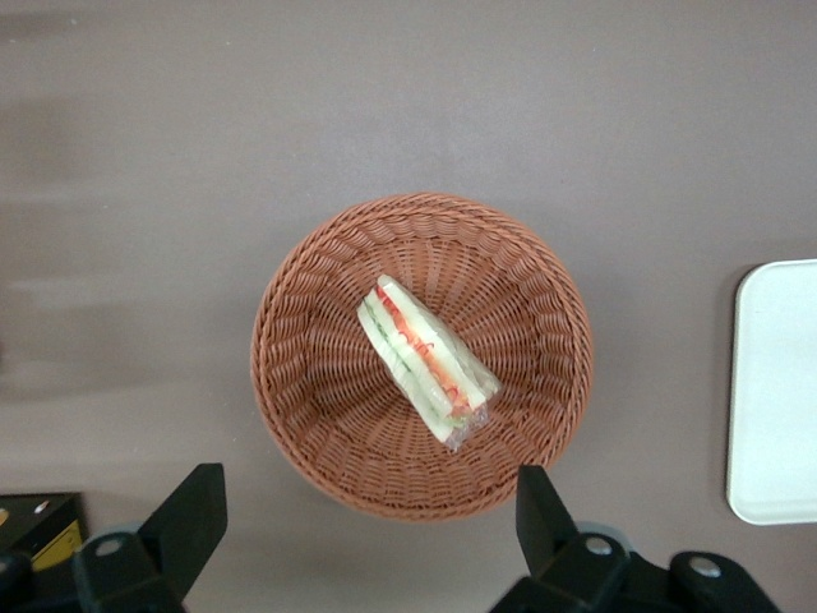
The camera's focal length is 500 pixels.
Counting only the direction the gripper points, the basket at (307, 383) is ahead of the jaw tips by 30.3 centimetres.
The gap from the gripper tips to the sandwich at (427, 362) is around 21.8 centimetres.
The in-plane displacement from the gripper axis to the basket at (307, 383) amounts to 8.6 centimetres to the left and 6.6 centimetres down.
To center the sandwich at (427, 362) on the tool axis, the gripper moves 2.5 centimetres to the right and 2.1 centimetres down.
